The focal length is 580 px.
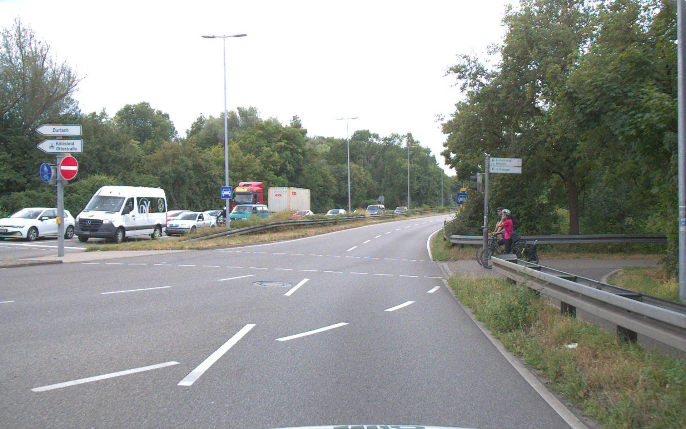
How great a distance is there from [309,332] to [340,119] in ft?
172

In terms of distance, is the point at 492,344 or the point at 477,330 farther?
the point at 477,330

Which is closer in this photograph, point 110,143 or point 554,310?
point 554,310

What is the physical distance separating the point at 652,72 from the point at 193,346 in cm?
1244

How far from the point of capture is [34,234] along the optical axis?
1021 inches

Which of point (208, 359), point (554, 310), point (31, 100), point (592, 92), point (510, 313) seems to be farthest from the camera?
point (31, 100)

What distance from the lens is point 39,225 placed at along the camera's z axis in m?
26.2

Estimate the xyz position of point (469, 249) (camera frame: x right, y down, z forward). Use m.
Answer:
(4.81, 1.46, 22.92)

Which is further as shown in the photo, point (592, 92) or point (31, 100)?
point (31, 100)

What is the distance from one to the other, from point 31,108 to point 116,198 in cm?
3193

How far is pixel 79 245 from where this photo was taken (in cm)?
2546

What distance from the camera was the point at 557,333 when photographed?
673 cm

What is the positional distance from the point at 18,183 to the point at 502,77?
4299 centimetres

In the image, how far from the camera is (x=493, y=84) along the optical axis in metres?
22.3

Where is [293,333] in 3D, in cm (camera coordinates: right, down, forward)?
(-73, 154, 759)

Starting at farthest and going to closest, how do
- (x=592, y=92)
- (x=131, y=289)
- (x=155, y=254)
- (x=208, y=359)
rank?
(x=155, y=254), (x=592, y=92), (x=131, y=289), (x=208, y=359)

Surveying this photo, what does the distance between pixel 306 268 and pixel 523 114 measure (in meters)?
10.6

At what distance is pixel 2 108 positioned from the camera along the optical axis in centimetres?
5223

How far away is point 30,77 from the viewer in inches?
2047

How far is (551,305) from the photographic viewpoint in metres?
9.13

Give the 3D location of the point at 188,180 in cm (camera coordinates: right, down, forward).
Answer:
(-1621, -299, 5832)

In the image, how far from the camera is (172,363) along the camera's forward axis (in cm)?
589

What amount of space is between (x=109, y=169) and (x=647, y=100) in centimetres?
4969
